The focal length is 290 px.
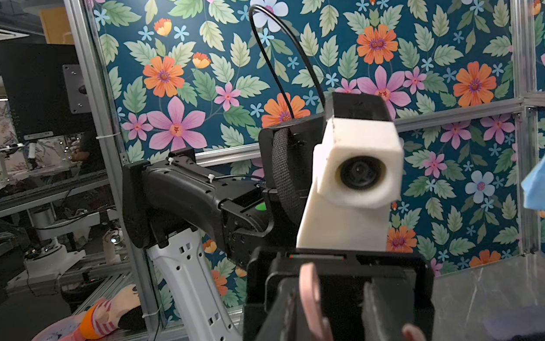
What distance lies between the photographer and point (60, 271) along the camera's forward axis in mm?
1211

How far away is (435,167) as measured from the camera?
0.729 m

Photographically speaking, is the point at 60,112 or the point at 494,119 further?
the point at 60,112

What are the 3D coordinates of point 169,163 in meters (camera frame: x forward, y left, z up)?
(0.424, 0.132, 0.012)

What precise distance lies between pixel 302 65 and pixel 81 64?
0.474m

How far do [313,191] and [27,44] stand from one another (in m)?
0.896

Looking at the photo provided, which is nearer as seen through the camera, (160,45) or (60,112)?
(160,45)

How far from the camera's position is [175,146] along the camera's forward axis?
0.743m

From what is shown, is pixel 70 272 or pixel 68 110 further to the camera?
pixel 70 272

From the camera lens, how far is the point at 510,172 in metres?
0.724

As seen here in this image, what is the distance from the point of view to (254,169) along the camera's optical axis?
743 mm

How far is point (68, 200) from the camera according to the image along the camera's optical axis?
2.748 feet

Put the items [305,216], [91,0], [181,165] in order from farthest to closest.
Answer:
1. [91,0]
2. [181,165]
3. [305,216]

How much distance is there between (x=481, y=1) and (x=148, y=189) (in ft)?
2.668

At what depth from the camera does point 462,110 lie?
0.665 m

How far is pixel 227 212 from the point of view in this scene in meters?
0.295

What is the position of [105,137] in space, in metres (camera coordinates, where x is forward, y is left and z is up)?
(0.719, 0.362, 0.074)

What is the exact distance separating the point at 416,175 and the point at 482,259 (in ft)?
1.066

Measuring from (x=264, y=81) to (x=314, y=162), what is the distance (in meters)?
0.584

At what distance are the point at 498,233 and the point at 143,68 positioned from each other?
1019mm

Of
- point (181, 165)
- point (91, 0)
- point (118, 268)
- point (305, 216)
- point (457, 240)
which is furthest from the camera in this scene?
point (118, 268)

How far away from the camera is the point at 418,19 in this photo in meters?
0.636

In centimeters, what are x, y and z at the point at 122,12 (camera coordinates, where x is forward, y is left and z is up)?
(67.3, 32.2, 32.5)
